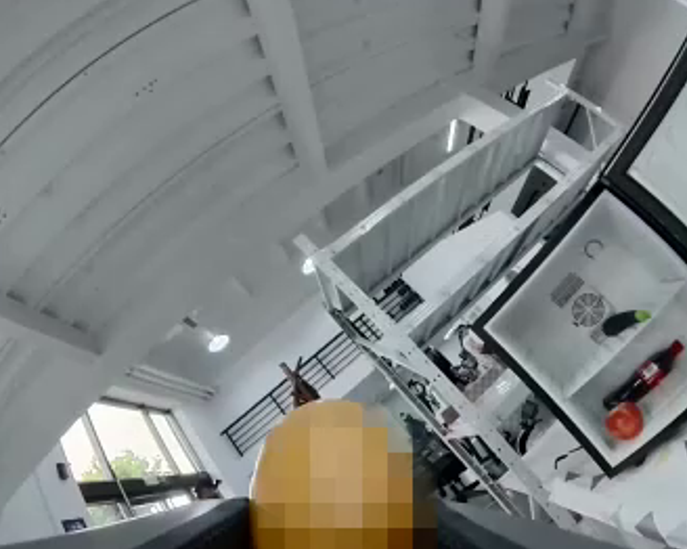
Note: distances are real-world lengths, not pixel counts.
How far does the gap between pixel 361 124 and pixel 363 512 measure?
255.5 centimetres

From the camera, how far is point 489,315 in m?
0.639

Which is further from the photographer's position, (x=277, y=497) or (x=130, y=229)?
(x=130, y=229)

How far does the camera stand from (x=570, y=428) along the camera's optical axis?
1.715 ft

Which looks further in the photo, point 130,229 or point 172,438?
point 172,438

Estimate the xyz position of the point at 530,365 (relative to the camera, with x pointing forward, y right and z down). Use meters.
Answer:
(0.602, 0.402, 0.179)

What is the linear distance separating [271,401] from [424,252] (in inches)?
225.32

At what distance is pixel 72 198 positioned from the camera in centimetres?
126.7

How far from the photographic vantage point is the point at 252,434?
240.41 inches

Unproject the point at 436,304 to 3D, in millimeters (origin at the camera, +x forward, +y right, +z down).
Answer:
(1067, 320, 98)

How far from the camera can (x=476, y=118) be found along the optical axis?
2.406 m

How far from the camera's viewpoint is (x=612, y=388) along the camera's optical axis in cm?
60.9

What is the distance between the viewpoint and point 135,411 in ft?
15.488

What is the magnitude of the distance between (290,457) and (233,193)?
2.097 m

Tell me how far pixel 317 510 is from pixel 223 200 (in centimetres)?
210.0

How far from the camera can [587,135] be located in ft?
12.095

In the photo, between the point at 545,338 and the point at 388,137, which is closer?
the point at 545,338

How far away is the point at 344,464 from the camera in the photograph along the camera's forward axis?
0.081m

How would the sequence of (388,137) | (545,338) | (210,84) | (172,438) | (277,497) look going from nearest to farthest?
(277,497) → (545,338) → (210,84) → (388,137) → (172,438)

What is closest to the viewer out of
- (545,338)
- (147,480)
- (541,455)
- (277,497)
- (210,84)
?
(277,497)

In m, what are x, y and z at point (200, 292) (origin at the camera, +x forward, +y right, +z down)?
(1.912, -0.906, 0.090)

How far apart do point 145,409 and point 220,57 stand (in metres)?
6.022

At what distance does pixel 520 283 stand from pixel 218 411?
7.160 meters
